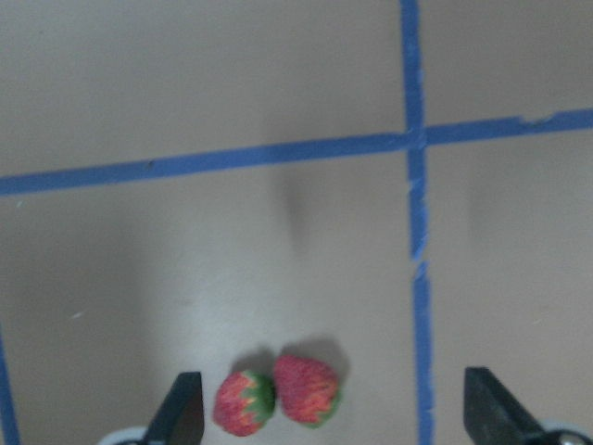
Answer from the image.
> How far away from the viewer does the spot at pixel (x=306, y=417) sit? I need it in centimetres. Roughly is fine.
21 cm
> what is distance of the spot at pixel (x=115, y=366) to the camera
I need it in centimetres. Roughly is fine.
24 cm
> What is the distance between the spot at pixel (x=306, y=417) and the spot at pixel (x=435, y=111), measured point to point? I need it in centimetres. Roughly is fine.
17 cm
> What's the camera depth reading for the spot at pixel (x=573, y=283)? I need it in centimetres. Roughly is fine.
23 cm
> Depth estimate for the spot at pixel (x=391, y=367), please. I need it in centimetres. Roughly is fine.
23 cm
